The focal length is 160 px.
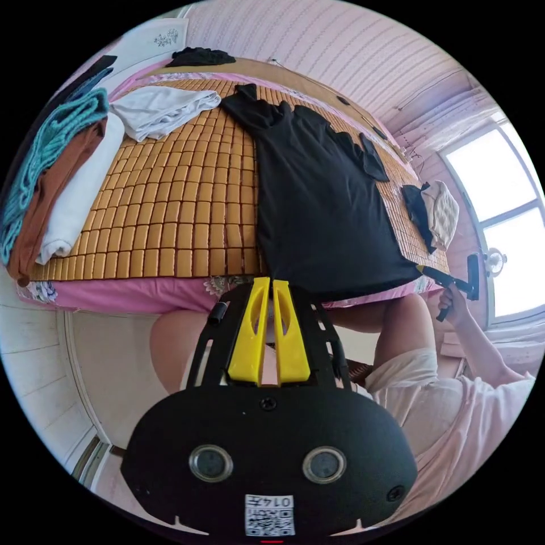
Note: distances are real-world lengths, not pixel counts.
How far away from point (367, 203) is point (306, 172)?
22.9cm

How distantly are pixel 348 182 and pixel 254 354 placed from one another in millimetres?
520

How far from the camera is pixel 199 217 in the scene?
0.773 ft

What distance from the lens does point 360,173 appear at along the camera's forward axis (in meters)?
0.457

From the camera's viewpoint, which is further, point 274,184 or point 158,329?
point 274,184

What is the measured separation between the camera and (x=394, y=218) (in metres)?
0.508

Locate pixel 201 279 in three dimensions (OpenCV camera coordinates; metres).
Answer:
(-0.110, 0.000, 0.228)

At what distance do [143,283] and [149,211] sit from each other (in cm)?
12.2

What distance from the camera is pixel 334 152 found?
0.418m

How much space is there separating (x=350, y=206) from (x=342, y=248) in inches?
5.59

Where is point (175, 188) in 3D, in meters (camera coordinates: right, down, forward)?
(-0.177, -0.161, 0.227)

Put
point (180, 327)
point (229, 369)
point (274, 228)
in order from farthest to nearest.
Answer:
point (274, 228) → point (180, 327) → point (229, 369)

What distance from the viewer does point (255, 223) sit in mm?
272

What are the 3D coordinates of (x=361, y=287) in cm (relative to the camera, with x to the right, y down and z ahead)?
(21.4, 2.1, 36.0)

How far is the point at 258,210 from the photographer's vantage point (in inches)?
10.73

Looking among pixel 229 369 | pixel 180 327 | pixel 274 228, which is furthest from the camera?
pixel 274 228

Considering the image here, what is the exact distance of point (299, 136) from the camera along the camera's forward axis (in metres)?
0.363

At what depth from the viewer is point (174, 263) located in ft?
0.699

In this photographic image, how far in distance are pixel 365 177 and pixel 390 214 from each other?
0.573 ft

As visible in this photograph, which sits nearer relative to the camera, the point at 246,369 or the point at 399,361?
the point at 246,369

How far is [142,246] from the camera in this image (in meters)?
0.197

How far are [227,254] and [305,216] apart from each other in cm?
17.8

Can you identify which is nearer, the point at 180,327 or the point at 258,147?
the point at 180,327
